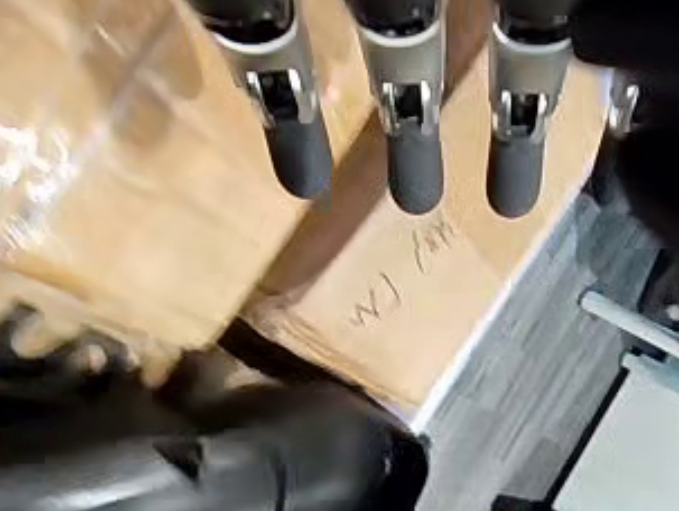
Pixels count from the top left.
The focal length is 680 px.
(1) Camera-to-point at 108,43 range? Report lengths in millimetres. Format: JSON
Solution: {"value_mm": 207}
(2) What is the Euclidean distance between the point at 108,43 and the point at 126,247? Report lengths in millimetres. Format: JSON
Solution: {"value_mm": 59}
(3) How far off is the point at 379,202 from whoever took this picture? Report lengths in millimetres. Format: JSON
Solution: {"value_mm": 296}
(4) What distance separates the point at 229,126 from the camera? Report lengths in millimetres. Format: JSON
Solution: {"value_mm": 240}
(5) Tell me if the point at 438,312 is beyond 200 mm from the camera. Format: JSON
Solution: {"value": true}
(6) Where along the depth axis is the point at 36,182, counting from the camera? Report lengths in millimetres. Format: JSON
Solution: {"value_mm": 209}
